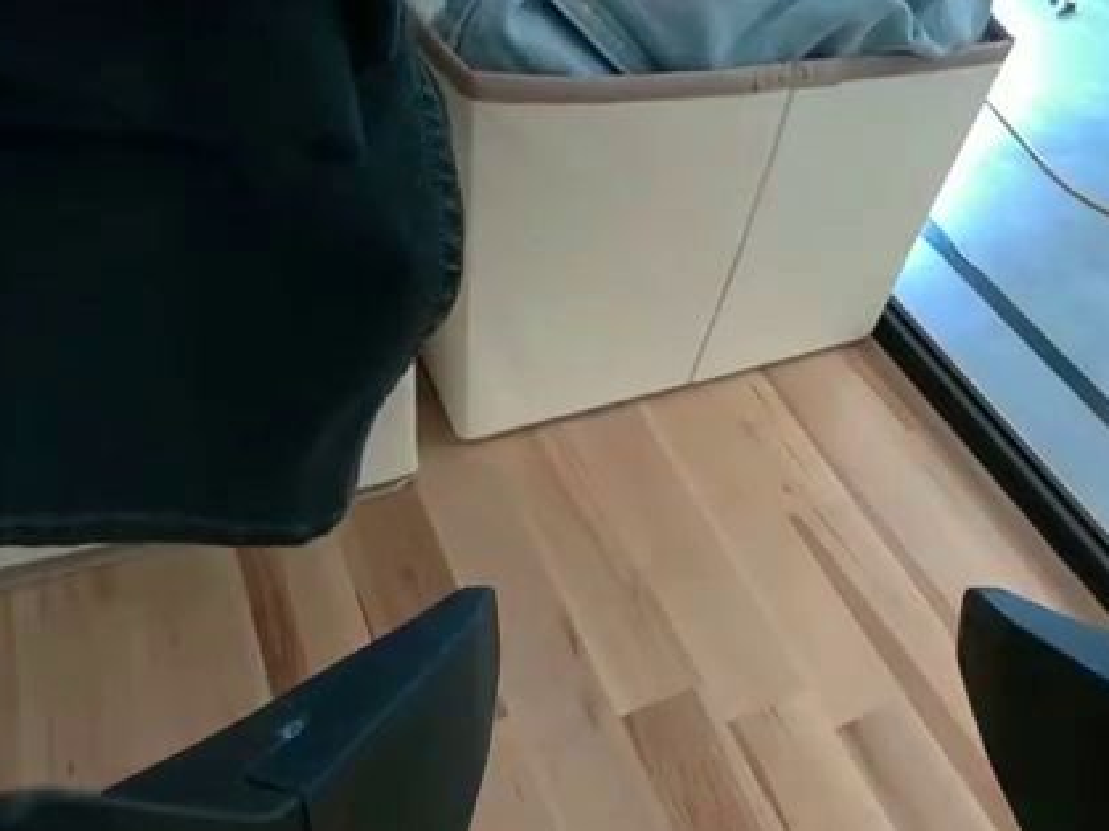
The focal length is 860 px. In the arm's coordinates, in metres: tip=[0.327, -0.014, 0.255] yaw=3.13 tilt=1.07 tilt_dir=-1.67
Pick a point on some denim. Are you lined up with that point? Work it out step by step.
Denim: pixel (520, 35)
Spot straight below the gripper: below the image
Gap right in the image ≈ -0.061 m
Gap up in the image ≈ 0.272 m
Image right, in the arm's axes = (cos(yaw), sin(yaw)) = (cos(3.13), sin(3.13)) = (-1.000, 0.012)
Image up, in the arm's axes = (-sin(yaw), cos(yaw)) = (-0.012, -1.000)
Move = gap right * image right + gap up * image up = -0.061 * (-1.000, 0.012) + 0.272 * (-0.012, -1.000) = (0.058, -0.273) m
Goal = tip + move = (0.327, -0.014) + (0.058, -0.273) = (0.385, -0.287) m
Distance to move = sqrt(0.058^2 + (-0.273)^2) = 0.279 m
Lined up (within 0.02 m)? 0.279 >= 0.02, so no
